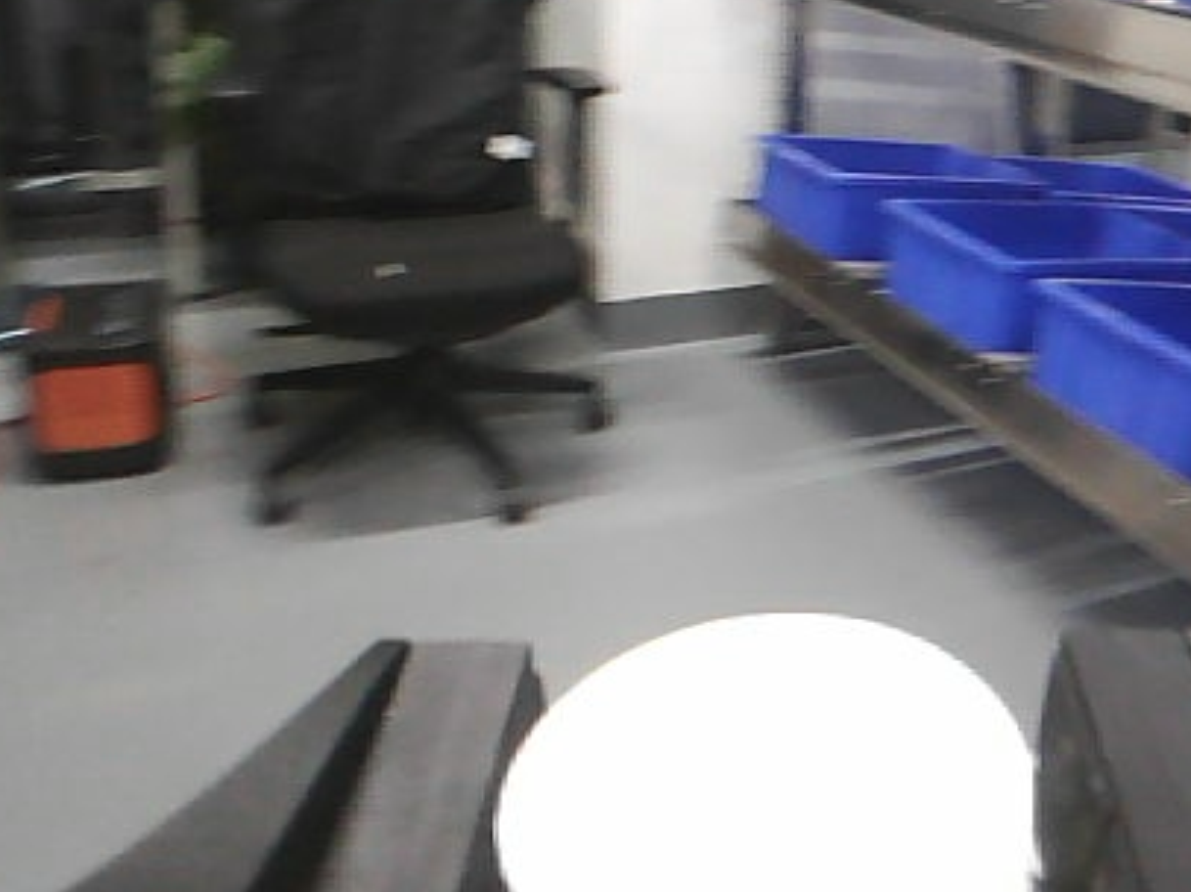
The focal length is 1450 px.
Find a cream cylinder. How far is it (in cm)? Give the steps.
Pixel: (767, 820)
Edges: (500, 847), (1031, 847)
Apparent size = 1031 - 500 = 531 px
Physical size ≈ 3.4 cm
Distance from the camera = focal length · physical size / apparent size = 1450 · 3.4 / 531 = 9.3 cm
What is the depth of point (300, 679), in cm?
196.0
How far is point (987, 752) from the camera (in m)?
0.101
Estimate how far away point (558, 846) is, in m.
0.092
